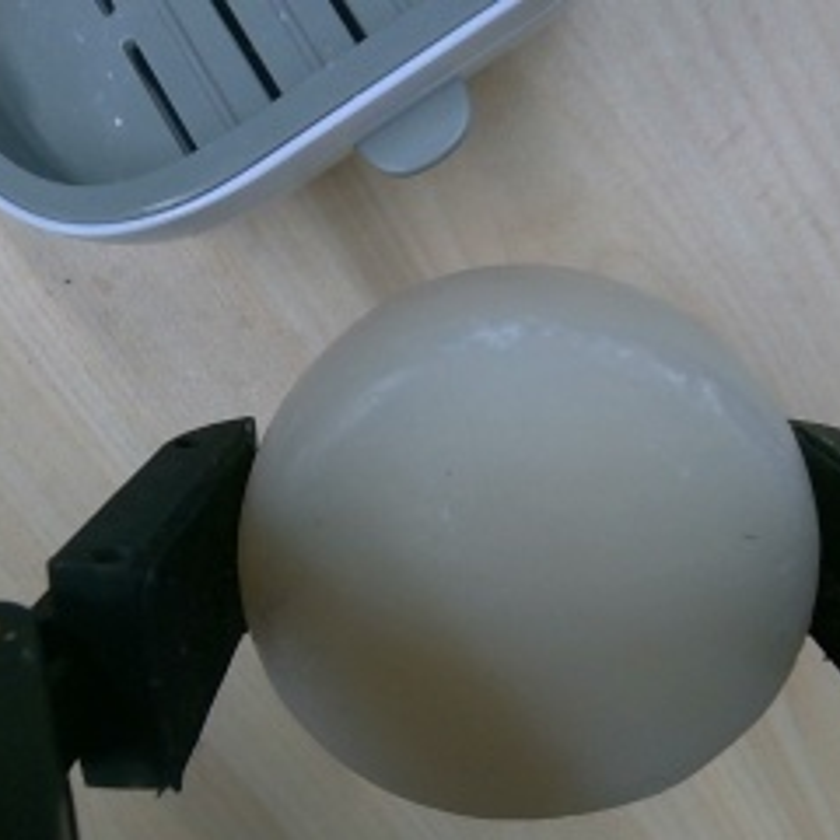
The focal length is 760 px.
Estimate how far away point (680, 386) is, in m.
0.074
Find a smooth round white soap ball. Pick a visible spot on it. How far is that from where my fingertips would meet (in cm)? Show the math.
Where the fingertips would meet: pixel (510, 463), depth ≈ 11.2 cm
Smooth round white soap ball: pixel (530, 516), depth ≈ 7.6 cm
Forward = object depth − fingertip depth = 7.6 − 11.2 = -3.6 cm
Right of the fingertips ≈ -0.1 cm
Down from the fingertips ≈ 0.3 cm
Distance = √(forward² + right² + down²) = √((-3.6)² + (-0.1)² + 0.3²) = 3.6 cm
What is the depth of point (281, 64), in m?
0.147
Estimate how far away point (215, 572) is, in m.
0.081
